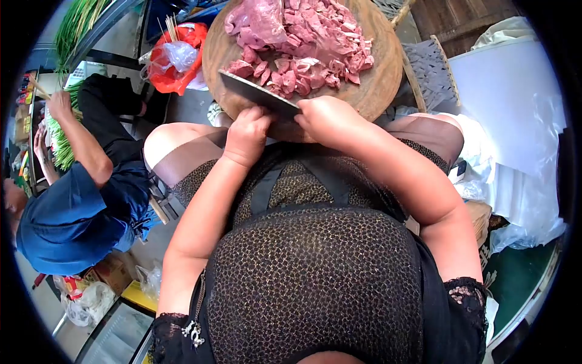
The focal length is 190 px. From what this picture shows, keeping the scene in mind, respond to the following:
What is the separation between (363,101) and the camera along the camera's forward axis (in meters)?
0.357

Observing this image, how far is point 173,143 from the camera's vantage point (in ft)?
1.004

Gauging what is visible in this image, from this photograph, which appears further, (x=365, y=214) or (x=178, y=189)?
(x=178, y=189)

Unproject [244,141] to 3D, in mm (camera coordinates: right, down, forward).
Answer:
(-75, -59, 313)

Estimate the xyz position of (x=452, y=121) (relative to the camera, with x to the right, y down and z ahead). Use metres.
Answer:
(0.388, -0.129, 0.296)

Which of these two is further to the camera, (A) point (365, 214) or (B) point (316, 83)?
(B) point (316, 83)

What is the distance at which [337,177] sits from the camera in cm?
31.2

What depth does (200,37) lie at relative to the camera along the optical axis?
42.2 cm

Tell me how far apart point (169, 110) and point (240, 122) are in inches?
26.54

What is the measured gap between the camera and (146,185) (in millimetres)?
493

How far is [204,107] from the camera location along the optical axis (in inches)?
28.97

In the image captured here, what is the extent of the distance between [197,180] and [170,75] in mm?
517

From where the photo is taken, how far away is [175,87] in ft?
1.534

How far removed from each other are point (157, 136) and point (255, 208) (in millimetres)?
256

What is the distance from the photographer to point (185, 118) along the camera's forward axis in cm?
72.0

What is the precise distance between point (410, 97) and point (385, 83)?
460 mm

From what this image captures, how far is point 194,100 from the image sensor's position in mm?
714

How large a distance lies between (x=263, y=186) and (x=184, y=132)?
0.658 feet

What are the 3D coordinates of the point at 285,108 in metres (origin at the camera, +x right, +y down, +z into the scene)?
(-0.007, -0.136, 0.363)

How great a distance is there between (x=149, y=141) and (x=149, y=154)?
0.026 meters
